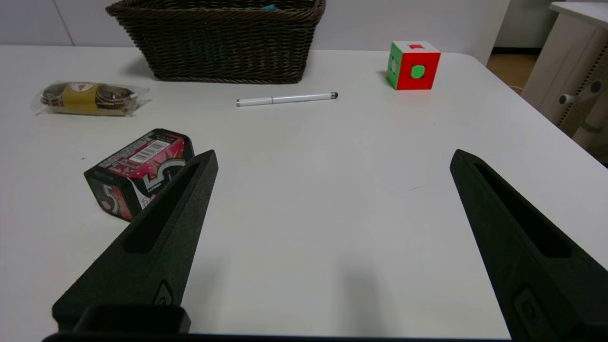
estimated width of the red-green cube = 0.074 m
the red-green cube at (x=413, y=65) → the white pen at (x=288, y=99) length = 0.188 m
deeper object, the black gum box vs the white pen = the white pen
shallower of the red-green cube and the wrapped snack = the wrapped snack
